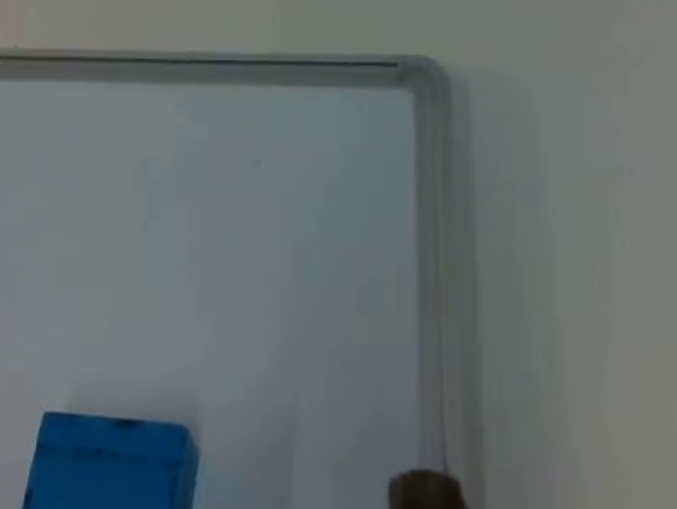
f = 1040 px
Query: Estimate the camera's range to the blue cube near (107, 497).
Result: Approximately 0.348 metres
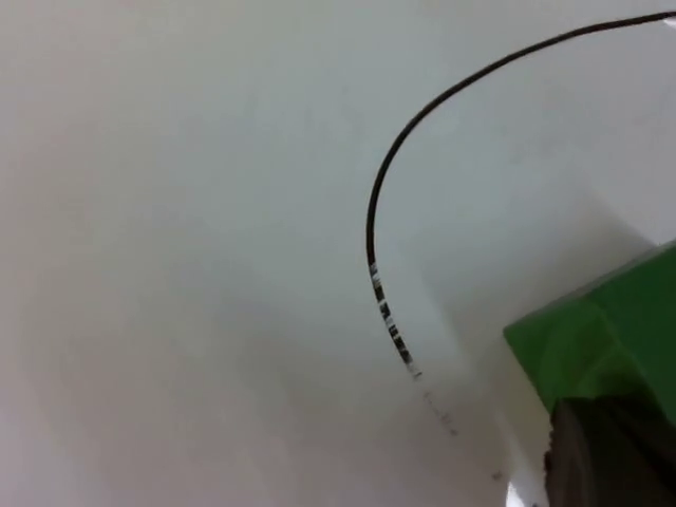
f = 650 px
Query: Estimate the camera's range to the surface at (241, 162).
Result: Approximately 0.178 metres
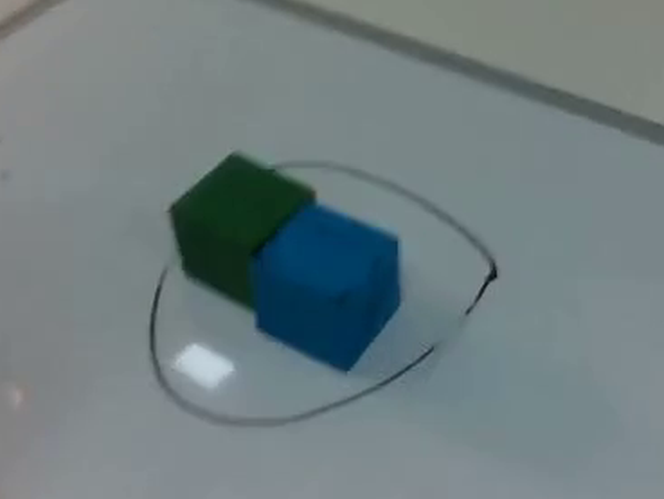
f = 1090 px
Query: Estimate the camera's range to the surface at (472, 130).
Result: Approximately 0.625 metres
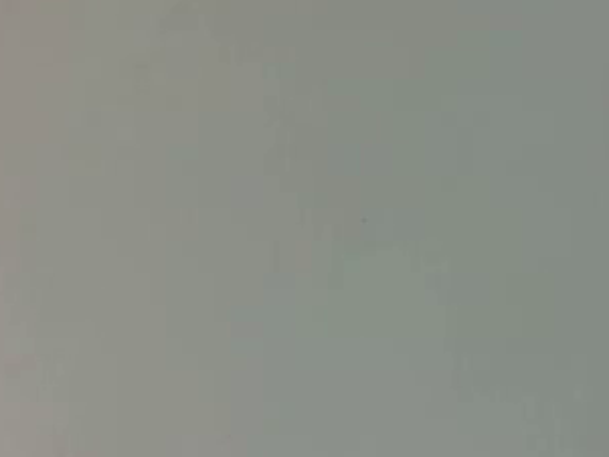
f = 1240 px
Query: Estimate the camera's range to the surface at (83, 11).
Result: Approximately 0.685 metres
